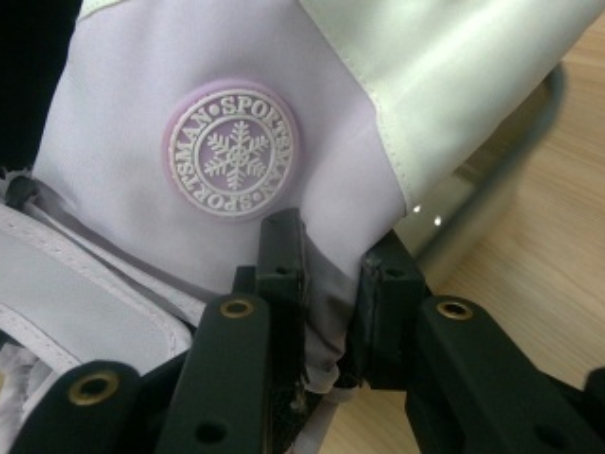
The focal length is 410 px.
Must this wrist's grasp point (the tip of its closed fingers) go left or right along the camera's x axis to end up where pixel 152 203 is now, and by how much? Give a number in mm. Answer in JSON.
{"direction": "left", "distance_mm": 36}

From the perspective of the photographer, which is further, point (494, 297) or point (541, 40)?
point (494, 297)

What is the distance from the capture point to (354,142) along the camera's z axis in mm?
82

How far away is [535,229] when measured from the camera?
0.793 ft

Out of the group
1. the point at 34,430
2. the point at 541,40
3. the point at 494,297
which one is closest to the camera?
the point at 34,430

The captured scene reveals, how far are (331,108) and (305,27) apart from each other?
1.6 centimetres

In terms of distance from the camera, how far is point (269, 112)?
0.271 ft

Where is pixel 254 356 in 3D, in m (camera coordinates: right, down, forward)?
(-0.007, 0.018, 0.058)

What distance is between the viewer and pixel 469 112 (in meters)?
0.078

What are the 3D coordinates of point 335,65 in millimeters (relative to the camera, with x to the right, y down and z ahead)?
(6, -32, 81)

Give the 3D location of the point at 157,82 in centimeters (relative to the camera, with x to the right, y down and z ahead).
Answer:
(-2.9, -2.9, 8.0)

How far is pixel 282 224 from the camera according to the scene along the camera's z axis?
0.089 meters

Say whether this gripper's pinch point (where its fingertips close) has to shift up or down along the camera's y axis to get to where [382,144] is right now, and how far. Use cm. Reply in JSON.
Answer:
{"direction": "up", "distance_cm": 2.2}

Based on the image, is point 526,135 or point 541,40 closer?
point 541,40

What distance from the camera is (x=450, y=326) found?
0.220 feet

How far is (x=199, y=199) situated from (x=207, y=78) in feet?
0.081

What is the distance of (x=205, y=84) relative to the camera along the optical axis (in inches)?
3.17

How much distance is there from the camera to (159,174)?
0.086 metres

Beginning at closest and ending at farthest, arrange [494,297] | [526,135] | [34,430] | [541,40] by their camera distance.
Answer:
[34,430]
[541,40]
[526,135]
[494,297]

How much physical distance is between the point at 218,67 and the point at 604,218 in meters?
0.240

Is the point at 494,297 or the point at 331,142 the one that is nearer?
the point at 331,142

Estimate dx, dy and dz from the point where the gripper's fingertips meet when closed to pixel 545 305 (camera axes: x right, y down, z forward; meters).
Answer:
(0.125, 0.035, 0.110)

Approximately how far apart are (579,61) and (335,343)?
296mm

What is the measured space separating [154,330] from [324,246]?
4.1 centimetres

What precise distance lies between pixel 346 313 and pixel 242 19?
6.3 cm

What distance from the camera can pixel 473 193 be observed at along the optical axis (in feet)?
0.560

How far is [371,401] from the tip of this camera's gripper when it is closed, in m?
0.147
